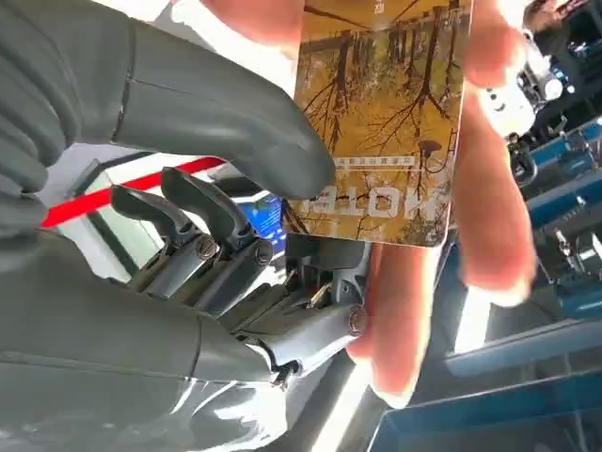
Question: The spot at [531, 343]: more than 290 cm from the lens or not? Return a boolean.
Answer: false

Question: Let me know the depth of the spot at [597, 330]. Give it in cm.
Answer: 210.2 cm.

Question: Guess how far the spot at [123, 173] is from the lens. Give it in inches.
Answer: 146.7 in.

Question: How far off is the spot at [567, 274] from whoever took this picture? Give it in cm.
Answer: Estimated at 204.9 cm.

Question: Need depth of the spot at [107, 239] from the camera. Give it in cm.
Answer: Depth: 374.5 cm.

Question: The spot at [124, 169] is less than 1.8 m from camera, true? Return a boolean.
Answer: false

